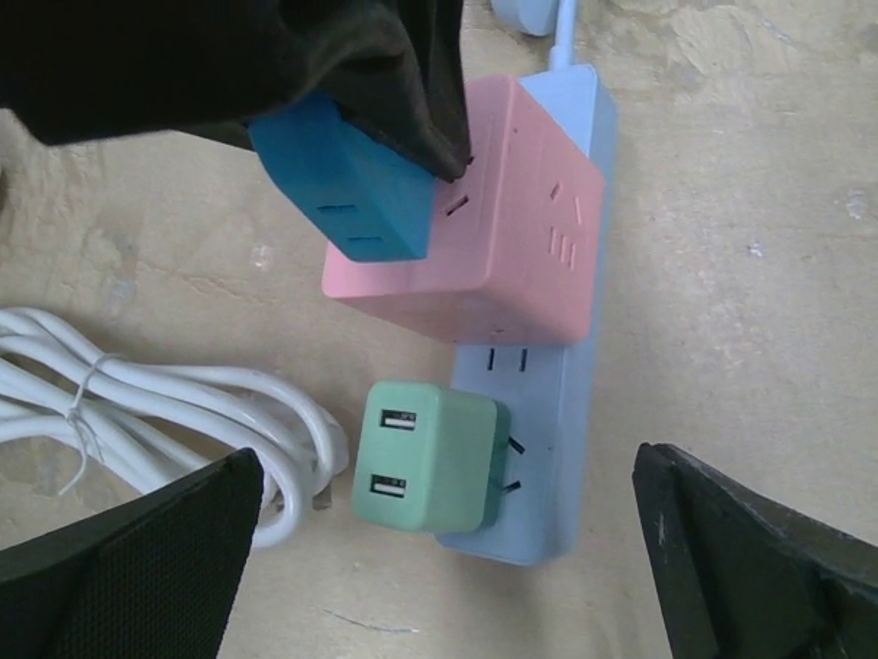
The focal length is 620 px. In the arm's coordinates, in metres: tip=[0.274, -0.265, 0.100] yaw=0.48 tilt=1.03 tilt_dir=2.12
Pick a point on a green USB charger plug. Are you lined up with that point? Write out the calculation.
Green USB charger plug: at (436, 427)
Going straight down, the gripper lands at: (466, 457)
Offset right in the image ~ -0.007 m
Offset up in the image ~ 0.007 m
Image right, in the arm's axes = (cos(yaw), sin(yaw)) = (cos(0.48), sin(0.48)) = (0.887, 0.462)
Image up, in the arm's axes = (-sin(yaw), cos(yaw)) = (-0.462, 0.887)
Move = offset right * image right + offset up * image up = -0.007 * (0.887, 0.462) + 0.007 * (-0.462, 0.887) = (-0.009, 0.003) m
New position = tip + move = (0.274, -0.265) + (-0.009, 0.003) = (0.265, -0.262) m
Distance to move = sqrt((-0.009)**2 + 0.003**2) = 0.009 m
Lined up (within 0.02 m)? 0.009 < 0.02, so yes
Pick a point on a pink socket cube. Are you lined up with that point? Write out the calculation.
Pink socket cube: at (496, 288)
Going straight down, the gripper lands at: (466, 457)
Offset right in the image ~ 0.011 m
Offset up in the image ~ 0.039 m
Image right, in the arm's axes = (cos(yaw), sin(yaw)) = (cos(0.48), sin(0.48)) = (0.887, 0.462)
Image up, in the arm's axes = (-sin(yaw), cos(yaw)) = (-0.462, 0.887)
Move = offset right * image right + offset up * image up = 0.011 * (0.887, 0.462) + 0.039 * (-0.462, 0.887) = (-0.008, 0.040) m
New position = tip + move = (0.274, -0.265) + (-0.008, 0.040) = (0.266, -0.225) m
Distance to move = sqrt((-0.008)**2 + 0.040**2) = 0.041 m
Lined up (within 0.02 m)? 0.041 >= 0.02, so no
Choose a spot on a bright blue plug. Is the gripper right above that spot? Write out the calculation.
Bright blue plug: at (355, 187)
Going straight down, the gripper lands at: (466, 457)
Offset right in the image ~ -0.010 m
Offset up in the image ~ 0.045 m
Image right, in the arm's axes = (cos(yaw), sin(yaw)) = (cos(0.48), sin(0.48)) = (0.887, 0.462)
Image up, in the arm's axes = (-sin(yaw), cos(yaw)) = (-0.462, 0.887)
Move = offset right * image right + offset up * image up = -0.010 * (0.887, 0.462) + 0.045 * (-0.462, 0.887) = (-0.030, 0.035) m
New position = tip + move = (0.274, -0.265) + (-0.030, 0.035) = (0.244, -0.230) m
Distance to move = sqrt((-0.030)**2 + 0.035**2) = 0.046 m
Lined up (within 0.02 m)? 0.046 >= 0.02, so no
